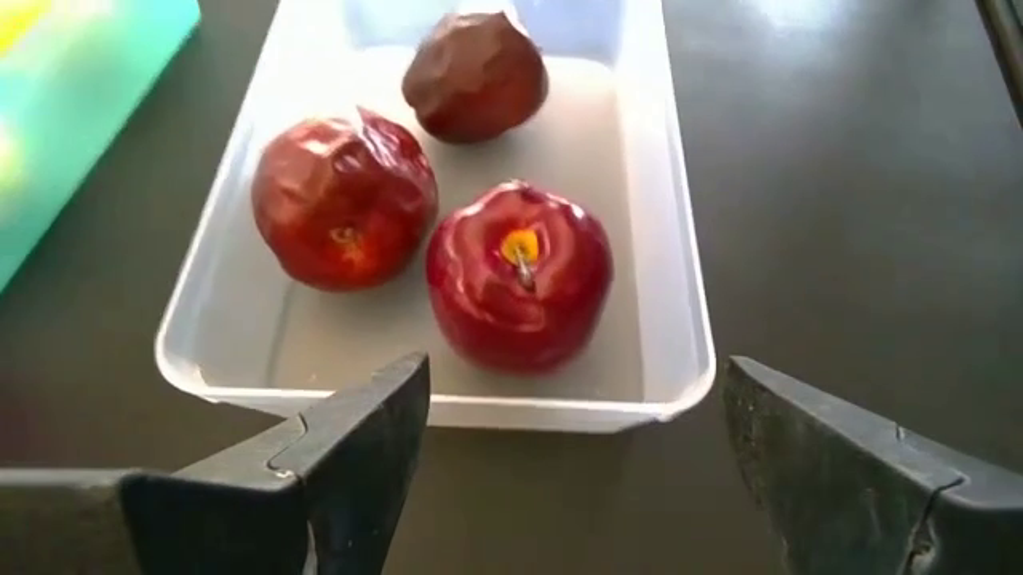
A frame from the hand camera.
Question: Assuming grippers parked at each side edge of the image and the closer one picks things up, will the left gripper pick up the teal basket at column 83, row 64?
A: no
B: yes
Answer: B

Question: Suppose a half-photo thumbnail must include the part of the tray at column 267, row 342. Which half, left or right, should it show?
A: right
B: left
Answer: B

